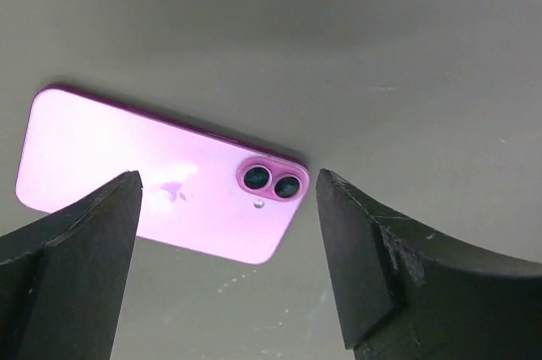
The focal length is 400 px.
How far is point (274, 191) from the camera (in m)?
0.213
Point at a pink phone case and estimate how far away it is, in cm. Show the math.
Position in the image: (82, 140)
Edge pixels: (24, 142), (289, 223)
Size in pixels = √((289 − 24)² + (223 − 142)²) = 277 px
True size ≈ 14.6 cm
Depth = focal length × true size ÷ size in pixels = 400 × 14.6 ÷ 277 = 21.1 cm
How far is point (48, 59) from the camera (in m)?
0.185
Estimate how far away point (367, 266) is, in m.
0.094
